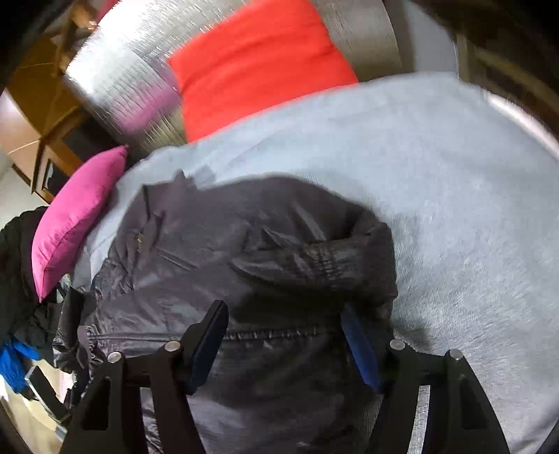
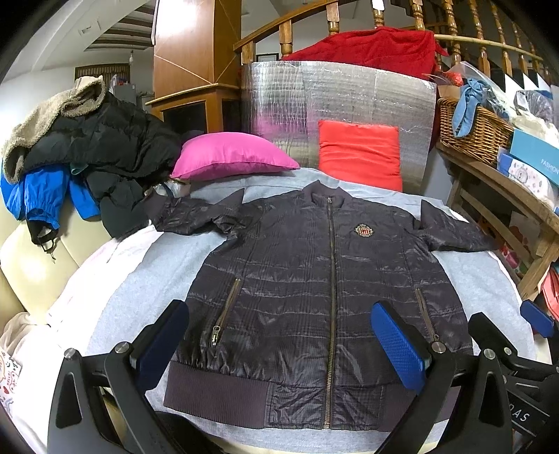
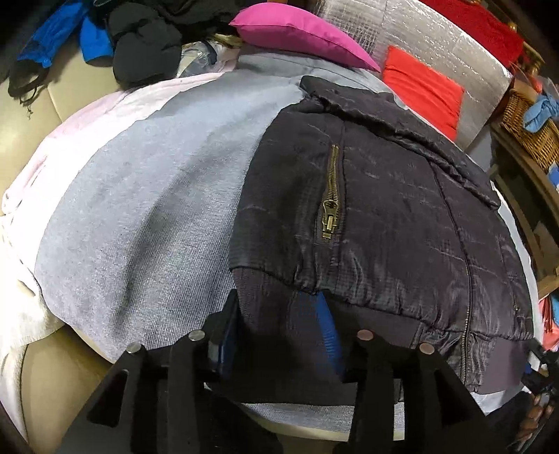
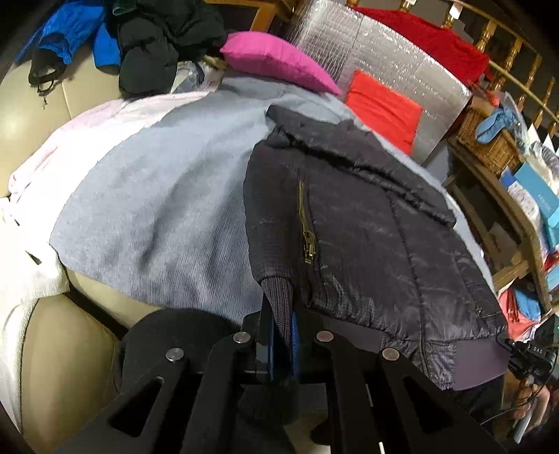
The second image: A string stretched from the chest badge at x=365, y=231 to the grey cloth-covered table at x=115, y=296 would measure 61 centimetres.
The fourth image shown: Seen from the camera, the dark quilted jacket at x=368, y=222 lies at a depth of 27 centimetres.
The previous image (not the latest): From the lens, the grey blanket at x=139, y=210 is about 14 centimetres away.
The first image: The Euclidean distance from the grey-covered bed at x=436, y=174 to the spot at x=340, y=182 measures 8 centimetres.
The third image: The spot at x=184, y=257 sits 13 centimetres from the camera.
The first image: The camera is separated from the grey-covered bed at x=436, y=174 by 12 centimetres.
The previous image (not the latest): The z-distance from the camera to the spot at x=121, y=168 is 17 centimetres.
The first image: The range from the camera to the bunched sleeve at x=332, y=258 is 11 centimetres.
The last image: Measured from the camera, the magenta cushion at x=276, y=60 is 43 centimetres away.
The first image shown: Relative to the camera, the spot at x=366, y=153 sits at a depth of 16 centimetres.
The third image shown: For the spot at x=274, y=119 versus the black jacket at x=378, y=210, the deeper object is the spot at x=274, y=119.
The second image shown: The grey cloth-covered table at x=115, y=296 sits 35 centimetres from the camera.
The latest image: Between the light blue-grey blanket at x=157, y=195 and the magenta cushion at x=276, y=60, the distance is 50 centimetres.
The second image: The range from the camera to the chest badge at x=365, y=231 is 52 centimetres.
